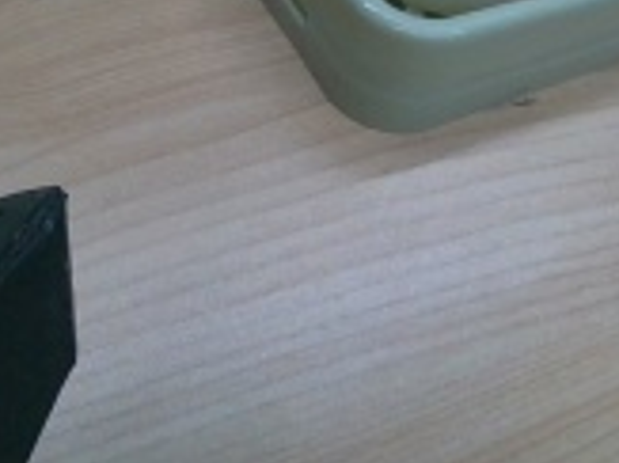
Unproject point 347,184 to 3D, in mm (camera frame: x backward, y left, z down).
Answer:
(-207, -9, -12)

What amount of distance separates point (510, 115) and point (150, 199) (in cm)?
10.3

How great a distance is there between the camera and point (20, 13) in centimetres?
21.6

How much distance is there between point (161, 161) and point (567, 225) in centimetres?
10.4

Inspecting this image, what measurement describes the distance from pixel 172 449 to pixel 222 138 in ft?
0.260

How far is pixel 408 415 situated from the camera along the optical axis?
0.178 metres

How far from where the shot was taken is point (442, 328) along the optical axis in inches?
7.50

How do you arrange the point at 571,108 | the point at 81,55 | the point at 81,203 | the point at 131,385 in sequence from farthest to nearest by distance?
the point at 571,108 > the point at 81,55 > the point at 81,203 > the point at 131,385

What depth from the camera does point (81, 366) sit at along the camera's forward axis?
17.0 centimetres

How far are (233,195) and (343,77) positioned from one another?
0.043m

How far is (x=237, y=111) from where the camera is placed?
21.3 centimetres

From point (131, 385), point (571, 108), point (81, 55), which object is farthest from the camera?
point (571, 108)

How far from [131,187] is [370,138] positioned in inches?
2.51

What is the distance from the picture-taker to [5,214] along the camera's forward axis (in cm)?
8.6

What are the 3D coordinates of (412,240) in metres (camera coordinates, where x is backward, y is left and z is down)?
(-0.201, -0.025, 0.002)

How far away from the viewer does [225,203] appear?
0.198 meters

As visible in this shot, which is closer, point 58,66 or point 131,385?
point 131,385

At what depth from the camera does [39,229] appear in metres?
0.085

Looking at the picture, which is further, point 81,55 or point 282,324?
point 81,55

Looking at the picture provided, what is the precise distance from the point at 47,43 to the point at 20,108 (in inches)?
0.90

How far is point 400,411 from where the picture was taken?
7.01 inches

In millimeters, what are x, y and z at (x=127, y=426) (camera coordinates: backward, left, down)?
(-165, 37, 39)

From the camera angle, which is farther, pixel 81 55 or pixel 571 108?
pixel 571 108
